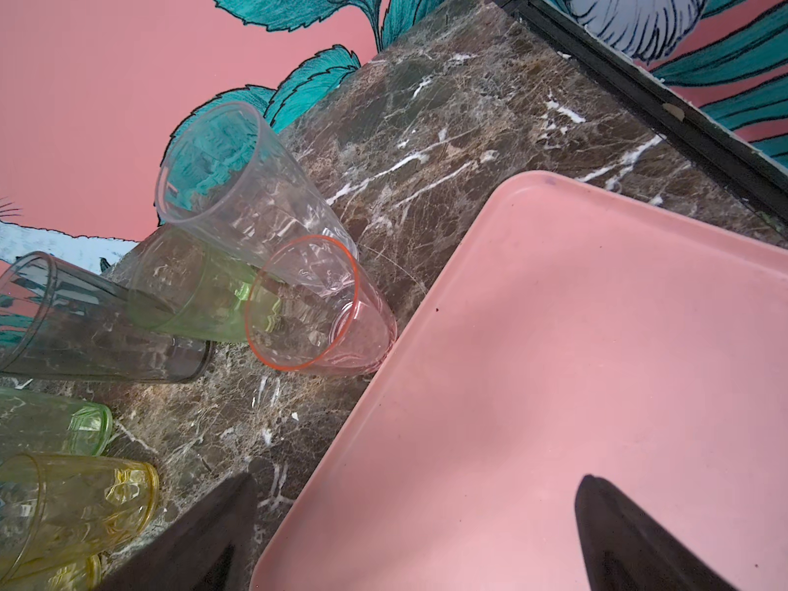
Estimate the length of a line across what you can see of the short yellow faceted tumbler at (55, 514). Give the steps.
True size ≈ 8.2 cm
Edges: (35, 454), (72, 562)
Apparent size = √((72 − 35)² + (562 − 454)²) = 114 px
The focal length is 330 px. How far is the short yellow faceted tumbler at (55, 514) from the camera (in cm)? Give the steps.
Depth = focal length × true size ÷ apparent size = 330 × 8.2 ÷ 114 = 23.7 cm
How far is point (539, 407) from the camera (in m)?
0.224
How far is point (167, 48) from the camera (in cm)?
33.5
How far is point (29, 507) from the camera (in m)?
0.235
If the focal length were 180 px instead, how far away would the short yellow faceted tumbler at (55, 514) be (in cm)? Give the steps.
Depth = focal length × true size ÷ apparent size = 180 × 8.2 ÷ 114 = 12.9 cm
